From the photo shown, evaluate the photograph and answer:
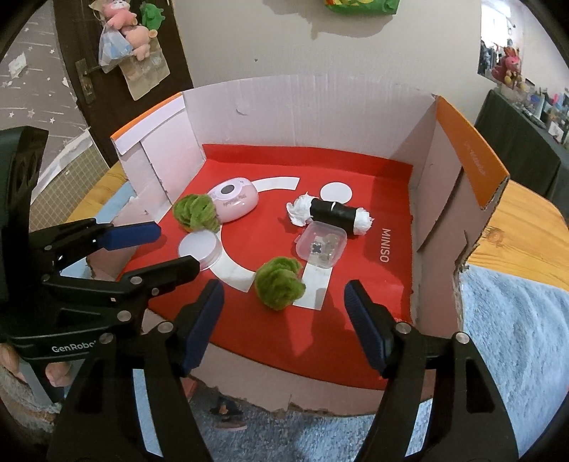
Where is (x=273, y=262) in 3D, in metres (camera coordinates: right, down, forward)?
(-0.006, 0.024, 0.145)

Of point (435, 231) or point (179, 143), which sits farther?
point (179, 143)

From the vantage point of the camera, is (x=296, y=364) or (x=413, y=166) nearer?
(x=296, y=364)

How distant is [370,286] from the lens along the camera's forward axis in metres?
0.144

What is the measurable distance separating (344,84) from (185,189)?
21.2cm

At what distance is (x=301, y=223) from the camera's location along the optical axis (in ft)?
0.568

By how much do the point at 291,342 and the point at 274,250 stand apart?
0.077 metres

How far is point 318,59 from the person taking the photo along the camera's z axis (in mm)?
880

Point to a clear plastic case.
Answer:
(322, 245)

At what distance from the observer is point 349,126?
0.189 m

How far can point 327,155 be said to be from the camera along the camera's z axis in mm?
220

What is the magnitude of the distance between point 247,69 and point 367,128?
124.3cm

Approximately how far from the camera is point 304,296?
0.485 ft

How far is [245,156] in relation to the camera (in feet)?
0.831

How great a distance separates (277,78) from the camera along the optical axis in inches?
6.91

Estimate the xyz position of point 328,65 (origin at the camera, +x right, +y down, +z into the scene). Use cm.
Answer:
(23.7, -83.2, 88.8)

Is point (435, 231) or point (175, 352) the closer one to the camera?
point (175, 352)

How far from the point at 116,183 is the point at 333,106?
0.388 metres

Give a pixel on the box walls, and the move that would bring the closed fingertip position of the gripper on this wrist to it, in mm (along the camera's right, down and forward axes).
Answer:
(437, 199), offset (117, -57, 7)
